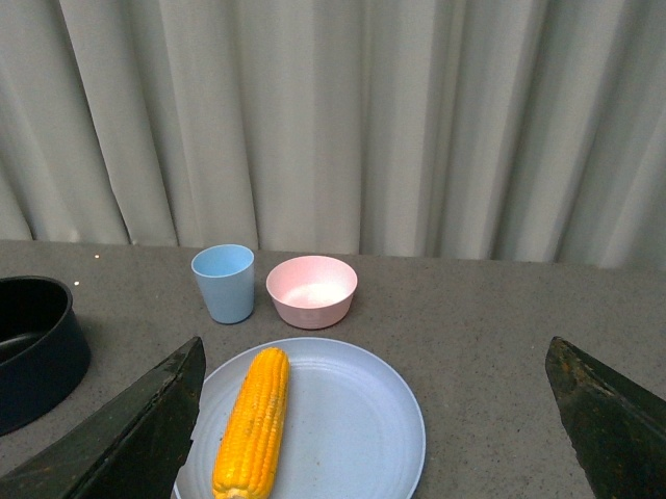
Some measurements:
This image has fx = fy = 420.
(1) The corn at column 246, row 463 on the left side of the tool? Write 1 for yes and 0 for no.
Solution: 1
(2) How far is the corn at column 246, row 463 displaced vertically from the end effector's aim, in the end effector frame in mm?
Solution: 231 millimeters down
(3) Along the approach direction, how far must the gripper still advance to reach the corn at column 246, row 463 in mm?
Solution: 120 millimeters
(4) How much more forward travel do the fingers need to be level with the plate at column 355, row 428 in mm?
Solution: 186 millimeters
